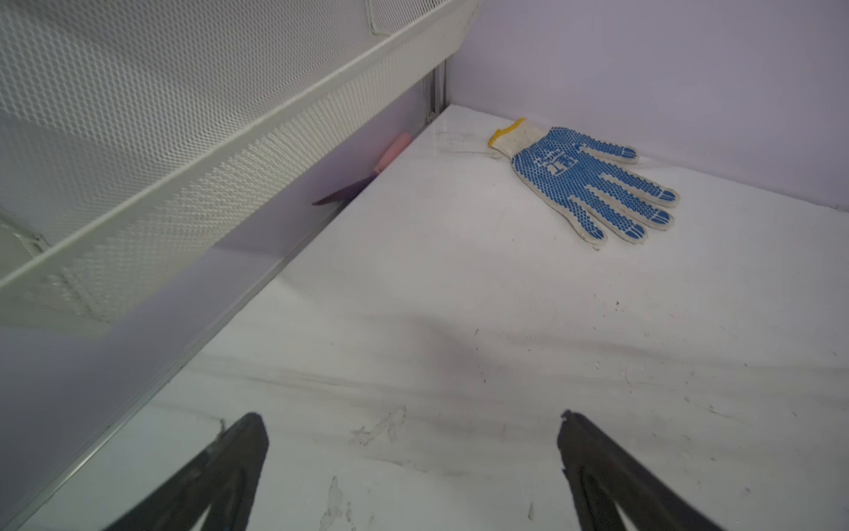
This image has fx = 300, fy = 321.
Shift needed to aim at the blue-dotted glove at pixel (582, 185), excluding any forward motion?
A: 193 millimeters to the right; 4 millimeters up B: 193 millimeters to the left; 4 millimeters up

A

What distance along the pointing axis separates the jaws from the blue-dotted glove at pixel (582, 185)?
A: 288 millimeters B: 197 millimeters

A

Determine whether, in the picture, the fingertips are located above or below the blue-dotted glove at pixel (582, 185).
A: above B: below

B

